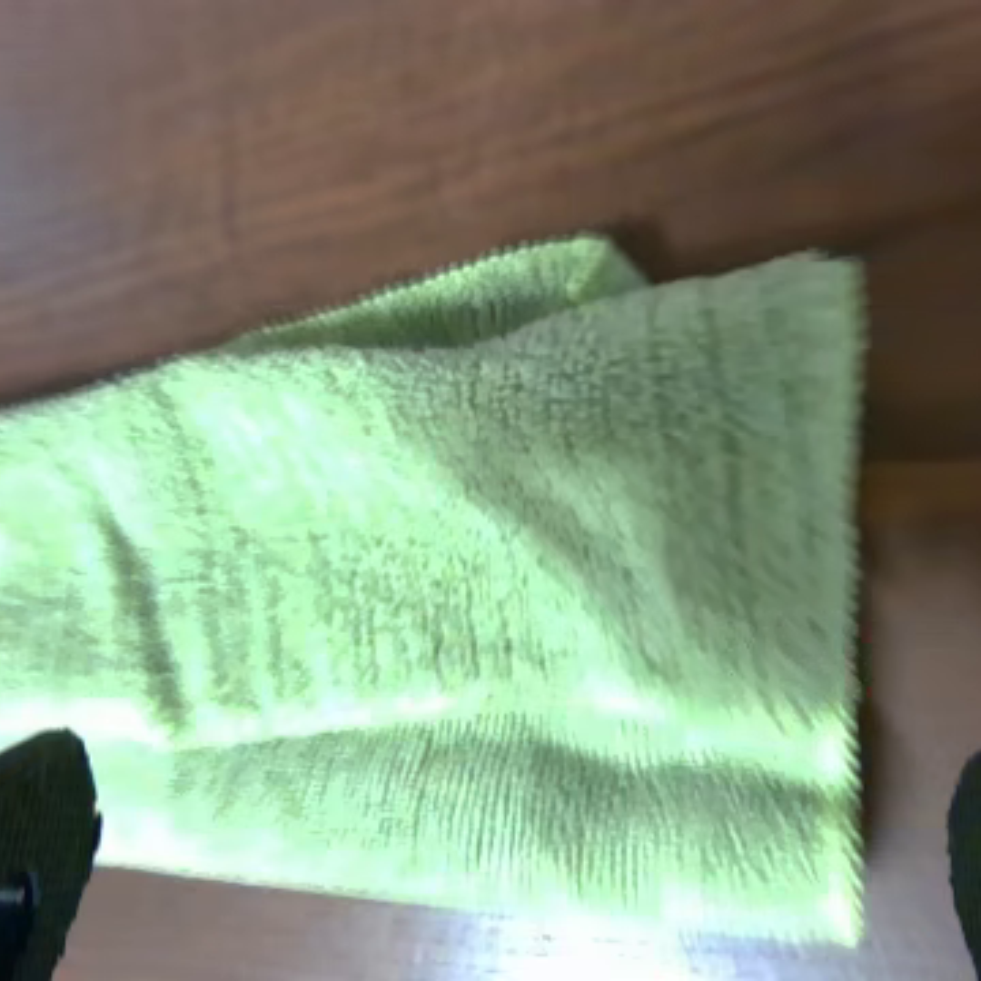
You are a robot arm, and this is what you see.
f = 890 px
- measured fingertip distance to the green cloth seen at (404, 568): 7.1 cm
